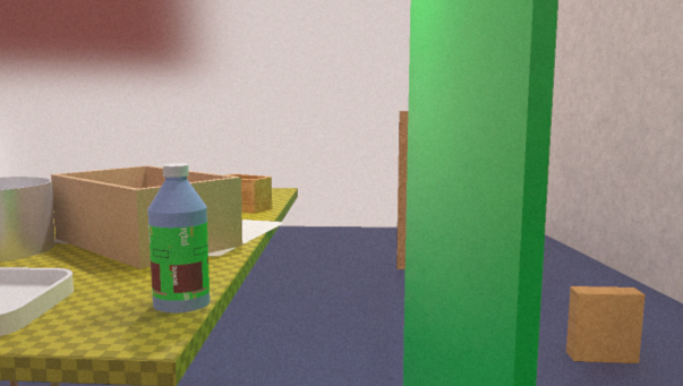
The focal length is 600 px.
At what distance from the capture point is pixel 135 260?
0.88 m

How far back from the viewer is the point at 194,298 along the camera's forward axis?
70.0 centimetres

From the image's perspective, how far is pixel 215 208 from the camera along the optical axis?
97.3 centimetres

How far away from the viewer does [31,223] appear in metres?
0.94

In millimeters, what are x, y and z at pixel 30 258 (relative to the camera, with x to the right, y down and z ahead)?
(-504, 107, 931)

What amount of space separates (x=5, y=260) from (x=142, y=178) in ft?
1.09

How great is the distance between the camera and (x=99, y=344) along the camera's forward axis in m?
0.60

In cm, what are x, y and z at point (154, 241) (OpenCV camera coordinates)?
(-22.0, 5.8, 68.8)

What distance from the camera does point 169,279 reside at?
27.08 inches

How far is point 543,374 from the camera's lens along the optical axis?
8.611 ft

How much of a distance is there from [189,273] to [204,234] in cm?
4.9

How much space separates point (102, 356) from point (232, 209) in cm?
45.3

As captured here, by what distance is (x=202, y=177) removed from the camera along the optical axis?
1.07 meters

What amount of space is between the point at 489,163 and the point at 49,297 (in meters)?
0.54

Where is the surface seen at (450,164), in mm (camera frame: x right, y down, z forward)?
(165, -43, 928)

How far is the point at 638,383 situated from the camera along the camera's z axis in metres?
2.56
